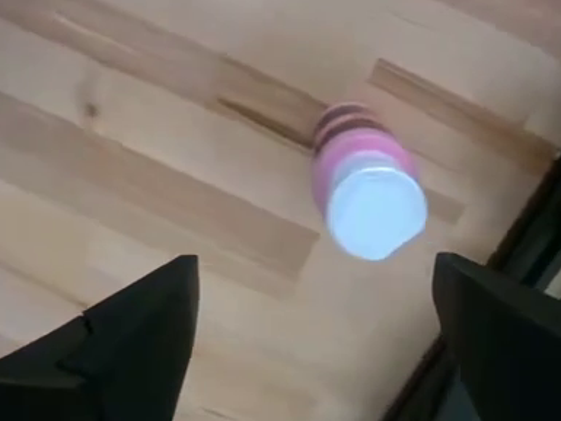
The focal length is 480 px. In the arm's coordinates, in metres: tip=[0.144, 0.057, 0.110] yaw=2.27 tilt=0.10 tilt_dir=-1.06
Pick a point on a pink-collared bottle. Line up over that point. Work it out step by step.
Pink-collared bottle: at (370, 201)
Spot straight below the gripper: (330, 238)
Error right in the image ≈ 0.010 m
Error up in the image ≈ 0.011 m
Image right, in the arm's axes = (cos(yaw), sin(yaw)) = (cos(2.27), sin(2.27)) = (-0.644, 0.765)
Image up, in the arm's axes = (-sin(yaw), cos(yaw)) = (-0.765, -0.644)
Move = error right × image right + error up × image up = 0.010 × (-0.644, 0.765) + 0.011 × (-0.765, -0.644) = (-0.015, 0.001) m
Goal = tip + move = (0.144, 0.057) + (-0.015, 0.001) = (0.129, 0.058) m
Distance to move = √((-0.015)² + 0.001²) = 0.015 m
Lined up before the move (within 0.02 m)? 0.015 < 0.02, so yes
